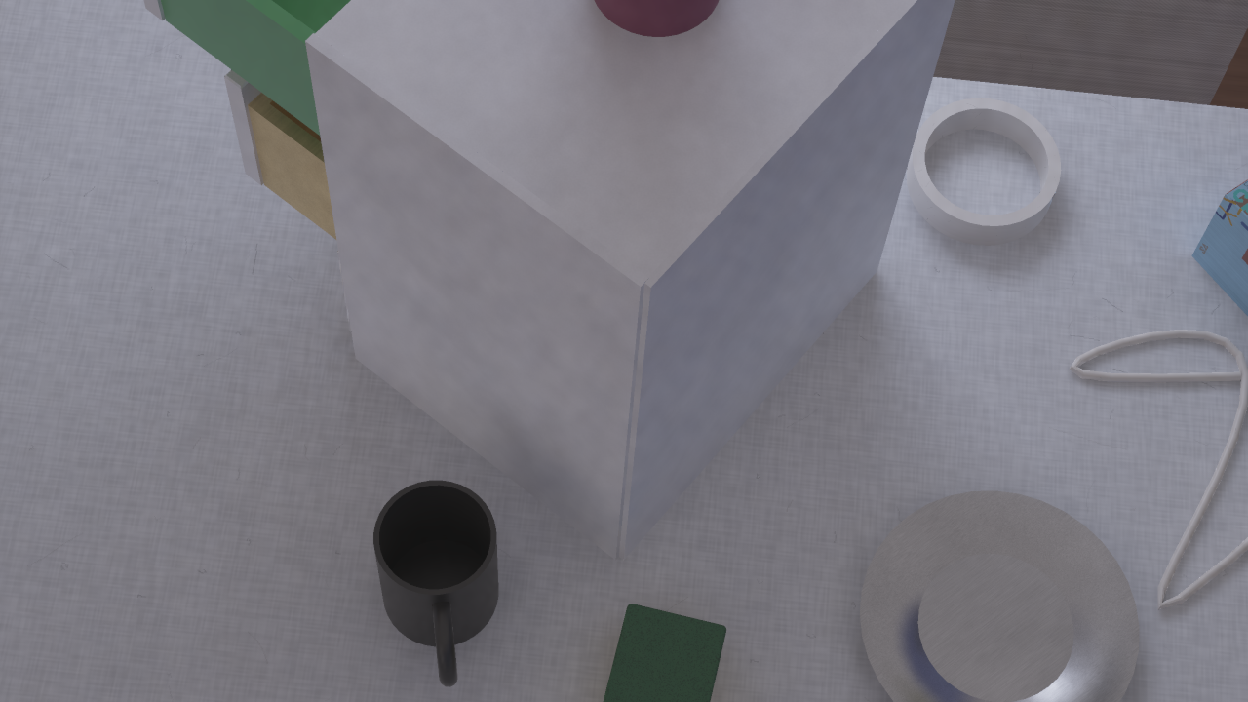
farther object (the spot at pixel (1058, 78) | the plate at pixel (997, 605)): the spot at pixel (1058, 78)
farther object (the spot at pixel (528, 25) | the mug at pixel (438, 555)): the mug at pixel (438, 555)
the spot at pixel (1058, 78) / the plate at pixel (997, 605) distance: 0.8 metres
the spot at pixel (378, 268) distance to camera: 1.2 metres
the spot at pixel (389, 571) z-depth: 1.2 metres
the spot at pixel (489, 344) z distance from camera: 1.2 metres
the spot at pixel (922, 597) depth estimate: 1.3 metres
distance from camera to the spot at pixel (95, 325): 1.3 metres
